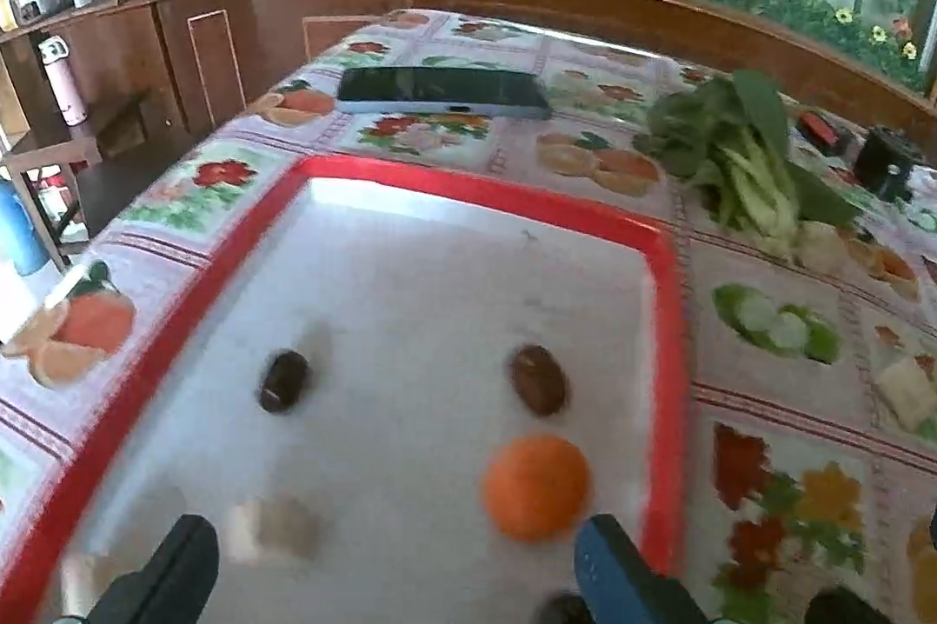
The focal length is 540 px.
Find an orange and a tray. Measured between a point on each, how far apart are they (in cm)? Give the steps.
Orange: at (534, 485), depth ≈ 16.3 cm
Tray: at (404, 277), depth ≈ 25.7 cm
Gap in the image plane ≈ 9.1 cm
Depth gap = 25.7 - 16.3 = 9.4 cm
Distance = sqrt(gap in the image plane^2 + depth gap^2) = sqrt(9.1^2 + 9.4^2) = 13.1 cm
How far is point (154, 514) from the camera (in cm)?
18.6
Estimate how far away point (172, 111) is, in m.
1.225
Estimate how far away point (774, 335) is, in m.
0.230
